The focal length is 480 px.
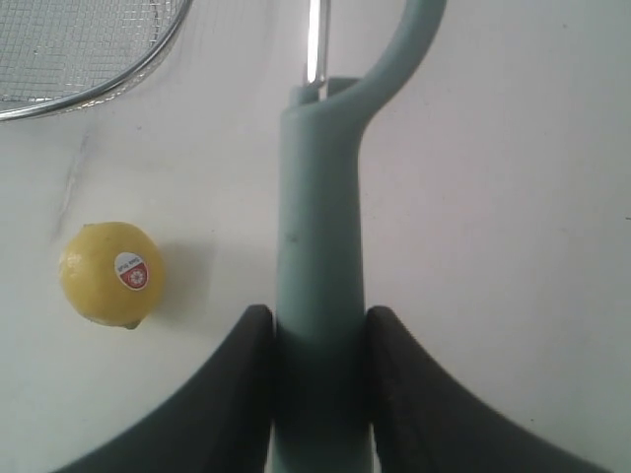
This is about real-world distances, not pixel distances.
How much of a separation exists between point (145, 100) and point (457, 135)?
0.230 meters

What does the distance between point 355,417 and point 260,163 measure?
260 mm

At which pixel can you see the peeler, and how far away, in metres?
[320, 237], 0.104 metres

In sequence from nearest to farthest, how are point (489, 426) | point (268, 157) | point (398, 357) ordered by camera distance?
point (489, 426)
point (398, 357)
point (268, 157)

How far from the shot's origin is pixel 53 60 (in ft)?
1.230

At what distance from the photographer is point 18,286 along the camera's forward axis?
33.4 centimetres

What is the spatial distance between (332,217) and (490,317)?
240mm

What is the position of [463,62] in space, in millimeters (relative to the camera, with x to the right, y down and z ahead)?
(108, -111, 355)

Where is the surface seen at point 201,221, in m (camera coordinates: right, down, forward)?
(-0.079, 0.004, 0.338)

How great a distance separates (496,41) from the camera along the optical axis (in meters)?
0.357

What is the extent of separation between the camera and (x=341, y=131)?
0.341 ft

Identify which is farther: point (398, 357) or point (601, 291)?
point (601, 291)

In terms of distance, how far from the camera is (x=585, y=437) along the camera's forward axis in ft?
0.949

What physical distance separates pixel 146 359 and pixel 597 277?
0.963 ft

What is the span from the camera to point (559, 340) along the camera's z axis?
0.996ft

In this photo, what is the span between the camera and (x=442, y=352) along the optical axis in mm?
306

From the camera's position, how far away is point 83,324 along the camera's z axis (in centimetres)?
32.4

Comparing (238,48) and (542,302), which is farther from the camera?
(238,48)

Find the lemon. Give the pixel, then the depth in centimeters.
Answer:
(111, 273), 27.7 centimeters
